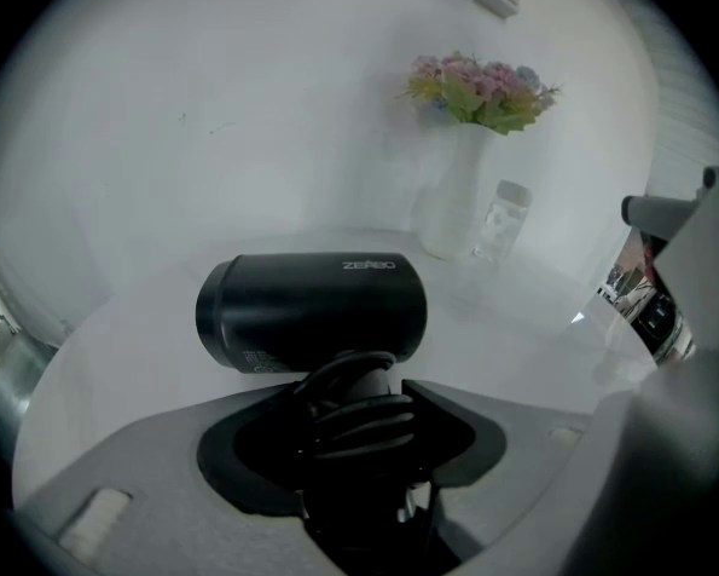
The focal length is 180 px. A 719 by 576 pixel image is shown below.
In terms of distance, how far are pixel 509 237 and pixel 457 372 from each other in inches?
11.56

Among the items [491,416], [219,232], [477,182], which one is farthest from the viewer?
[219,232]

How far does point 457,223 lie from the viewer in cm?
24.2

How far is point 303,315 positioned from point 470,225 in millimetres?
268

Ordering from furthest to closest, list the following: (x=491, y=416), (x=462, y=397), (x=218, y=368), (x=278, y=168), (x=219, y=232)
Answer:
(x=219, y=232) > (x=278, y=168) > (x=218, y=368) > (x=462, y=397) > (x=491, y=416)

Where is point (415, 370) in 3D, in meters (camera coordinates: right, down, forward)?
(0.047, 0.070, 0.142)

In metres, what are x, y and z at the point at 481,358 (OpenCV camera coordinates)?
(0.119, 0.068, 0.151)

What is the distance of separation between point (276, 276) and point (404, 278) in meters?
0.078

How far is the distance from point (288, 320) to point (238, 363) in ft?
0.160

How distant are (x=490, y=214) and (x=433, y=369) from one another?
0.976 ft

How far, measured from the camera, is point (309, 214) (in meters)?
0.314

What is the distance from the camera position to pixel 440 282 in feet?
0.783

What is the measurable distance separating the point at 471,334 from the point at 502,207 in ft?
0.797

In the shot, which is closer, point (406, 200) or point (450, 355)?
point (450, 355)

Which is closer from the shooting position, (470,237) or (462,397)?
(462,397)

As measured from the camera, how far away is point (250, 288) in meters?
0.097

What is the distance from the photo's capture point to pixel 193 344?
0.468 ft

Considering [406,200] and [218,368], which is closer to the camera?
[218,368]

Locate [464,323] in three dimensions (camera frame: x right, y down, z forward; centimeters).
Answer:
(11.7, 3.9, 18.4)

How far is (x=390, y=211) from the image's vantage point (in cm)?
33.3

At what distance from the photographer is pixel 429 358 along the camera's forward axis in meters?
0.151

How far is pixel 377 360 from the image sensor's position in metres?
0.098

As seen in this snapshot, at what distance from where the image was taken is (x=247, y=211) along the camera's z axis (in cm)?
28.6
